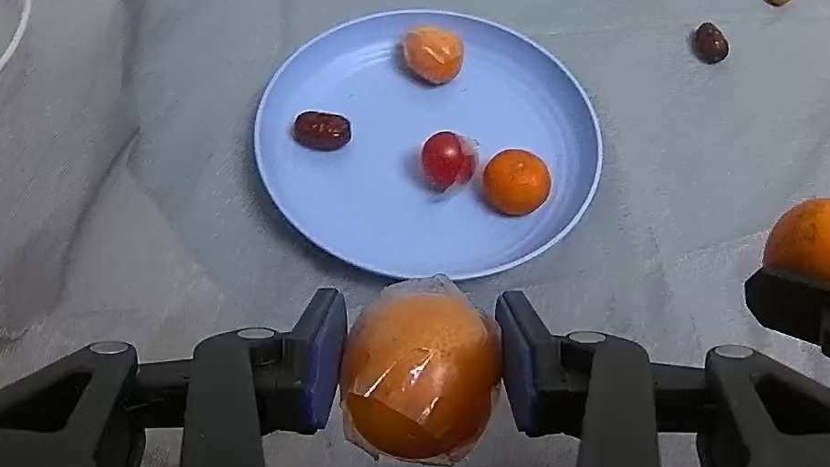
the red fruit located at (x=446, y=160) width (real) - 1.2 inches.
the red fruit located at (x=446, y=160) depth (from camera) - 14.1 inches.
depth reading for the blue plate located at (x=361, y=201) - 14.4 inches.
